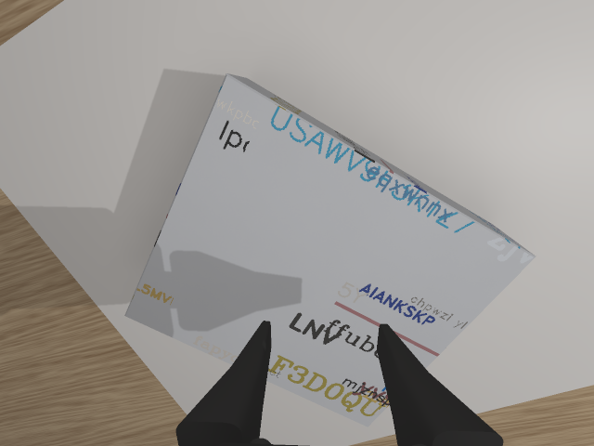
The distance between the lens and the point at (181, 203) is 15.3 centimetres.
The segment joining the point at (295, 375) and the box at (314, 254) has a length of 8.3 centimetres.
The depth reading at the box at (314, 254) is 15.9 centimetres.
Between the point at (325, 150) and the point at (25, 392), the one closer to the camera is the point at (325, 150).
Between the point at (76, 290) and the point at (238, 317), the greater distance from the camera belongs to the point at (76, 290).
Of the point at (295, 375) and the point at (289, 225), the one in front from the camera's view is the point at (289, 225).
